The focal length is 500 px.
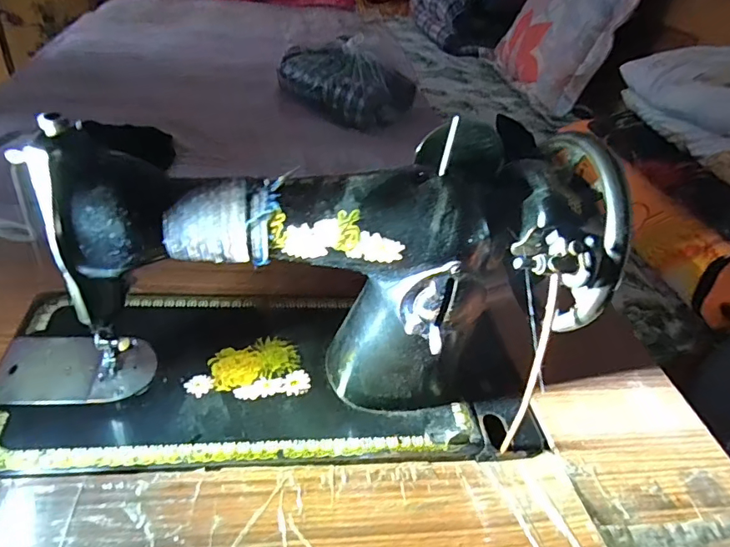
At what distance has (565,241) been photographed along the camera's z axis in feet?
0.977

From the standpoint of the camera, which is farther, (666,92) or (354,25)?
(354,25)

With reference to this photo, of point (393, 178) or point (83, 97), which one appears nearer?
point (393, 178)

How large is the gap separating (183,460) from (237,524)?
59 millimetres

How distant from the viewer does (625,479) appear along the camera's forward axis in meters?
0.381

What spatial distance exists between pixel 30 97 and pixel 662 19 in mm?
1445

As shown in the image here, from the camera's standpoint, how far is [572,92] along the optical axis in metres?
1.347

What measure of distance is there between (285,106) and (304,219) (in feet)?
2.981

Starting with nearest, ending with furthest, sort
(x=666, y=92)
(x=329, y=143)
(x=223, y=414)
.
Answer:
(x=223, y=414), (x=666, y=92), (x=329, y=143)

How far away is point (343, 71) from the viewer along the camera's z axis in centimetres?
110.3

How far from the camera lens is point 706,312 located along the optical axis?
0.718 meters

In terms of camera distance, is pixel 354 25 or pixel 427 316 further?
pixel 354 25

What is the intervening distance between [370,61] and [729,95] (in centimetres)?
69.1

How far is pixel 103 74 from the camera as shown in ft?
3.960

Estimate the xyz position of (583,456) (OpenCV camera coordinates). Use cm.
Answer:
(16.6, 14.0, 39.1)

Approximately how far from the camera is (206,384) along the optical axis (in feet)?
1.289

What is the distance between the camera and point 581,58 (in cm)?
132.0

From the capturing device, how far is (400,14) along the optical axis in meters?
2.074

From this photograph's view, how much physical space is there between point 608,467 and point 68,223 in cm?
40.5

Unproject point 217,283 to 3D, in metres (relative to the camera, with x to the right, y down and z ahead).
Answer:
(-0.145, 0.010, 0.485)

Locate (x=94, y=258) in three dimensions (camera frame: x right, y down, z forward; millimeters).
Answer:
(-157, -9, 285)

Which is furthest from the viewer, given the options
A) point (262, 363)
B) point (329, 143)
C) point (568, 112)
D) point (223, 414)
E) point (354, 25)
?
point (354, 25)

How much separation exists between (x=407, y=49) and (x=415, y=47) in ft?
0.101
